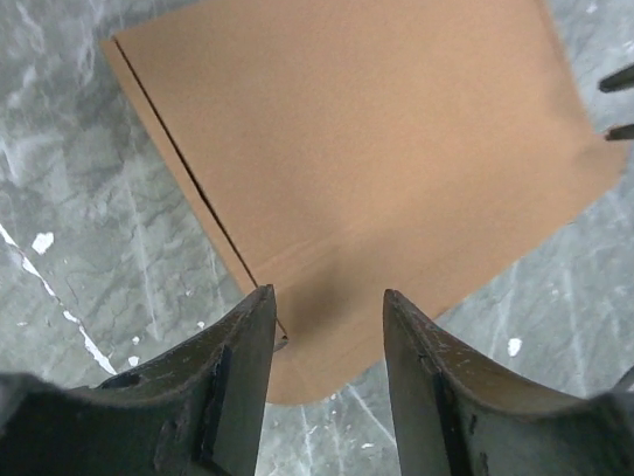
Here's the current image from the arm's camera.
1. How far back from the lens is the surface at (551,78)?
about 226 millimeters
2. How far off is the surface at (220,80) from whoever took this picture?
about 175 millimeters
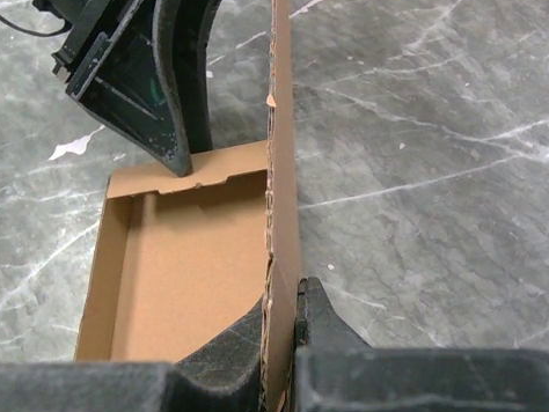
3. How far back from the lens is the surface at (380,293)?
about 306 millimeters
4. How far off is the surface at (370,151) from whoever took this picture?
about 347 millimeters
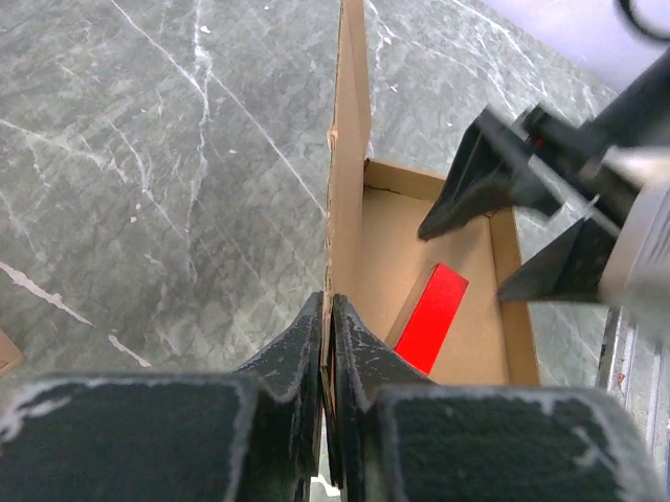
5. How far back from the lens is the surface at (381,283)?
about 309 millimeters
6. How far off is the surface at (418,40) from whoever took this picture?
about 467 millimeters
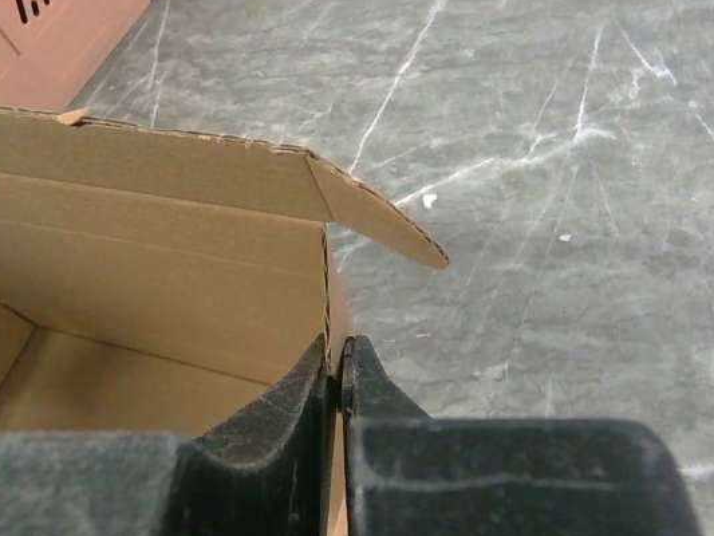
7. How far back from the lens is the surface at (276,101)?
about 349 millimeters
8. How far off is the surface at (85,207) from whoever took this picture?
about 152 millimeters
